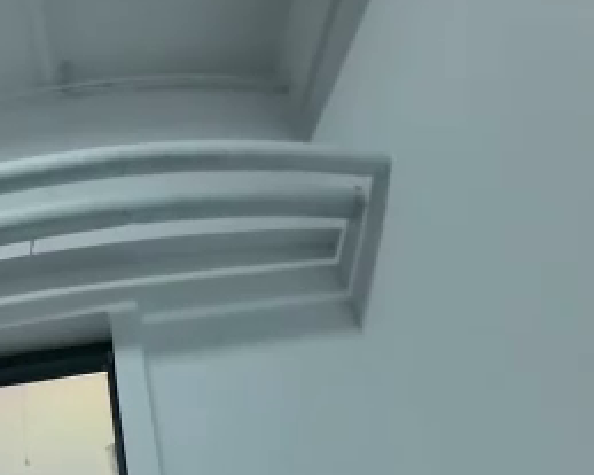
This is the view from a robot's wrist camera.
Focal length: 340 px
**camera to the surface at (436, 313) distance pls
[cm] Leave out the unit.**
117

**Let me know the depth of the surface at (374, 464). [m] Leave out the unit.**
1.18

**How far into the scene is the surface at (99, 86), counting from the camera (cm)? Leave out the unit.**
188

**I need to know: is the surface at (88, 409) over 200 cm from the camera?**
nope

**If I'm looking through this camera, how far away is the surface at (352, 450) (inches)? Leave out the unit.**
47

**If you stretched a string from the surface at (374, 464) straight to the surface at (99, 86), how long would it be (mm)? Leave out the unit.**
2389

